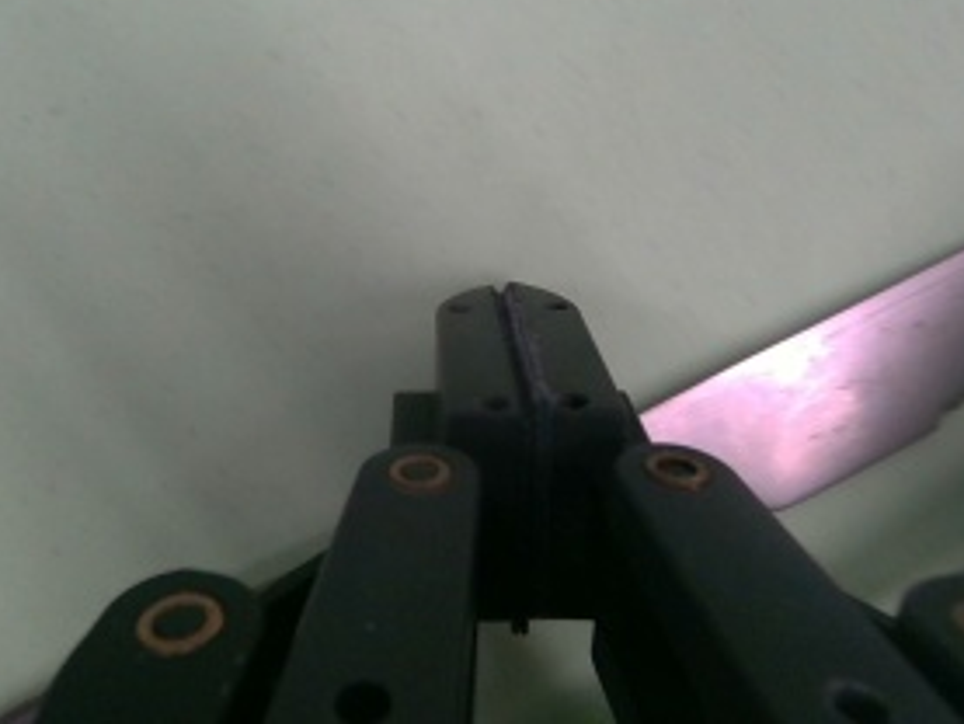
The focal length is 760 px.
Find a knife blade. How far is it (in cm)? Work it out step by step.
Pixel: (878, 374)
Edge pixels: (902, 278), (963, 399)
Apparent span = sqrt((963 - 902)^2 + (399 - 278)^2) = 136 px
True span: about 1.8 cm
Distance = focal length * true span / apparent span = 760 * 1.8 / 136 = 10.1 cm
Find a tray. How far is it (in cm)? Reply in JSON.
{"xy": [130, 151], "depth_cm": 11.5}
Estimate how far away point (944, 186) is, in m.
0.101
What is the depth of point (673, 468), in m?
0.070
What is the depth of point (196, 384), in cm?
11.4
